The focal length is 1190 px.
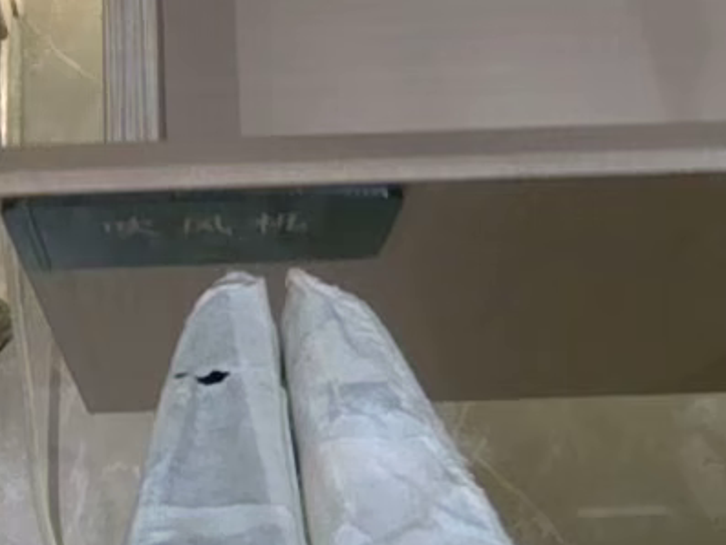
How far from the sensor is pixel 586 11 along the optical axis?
50.0 centimetres

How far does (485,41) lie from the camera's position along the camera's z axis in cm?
49.0

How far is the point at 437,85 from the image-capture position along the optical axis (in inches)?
18.97

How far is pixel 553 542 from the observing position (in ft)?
2.181

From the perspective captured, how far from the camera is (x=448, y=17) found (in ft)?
1.614

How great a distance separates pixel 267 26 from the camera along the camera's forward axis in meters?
0.480

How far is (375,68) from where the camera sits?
1.577 feet

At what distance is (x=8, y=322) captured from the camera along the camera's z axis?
0.649m

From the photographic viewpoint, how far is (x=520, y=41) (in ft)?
1.614
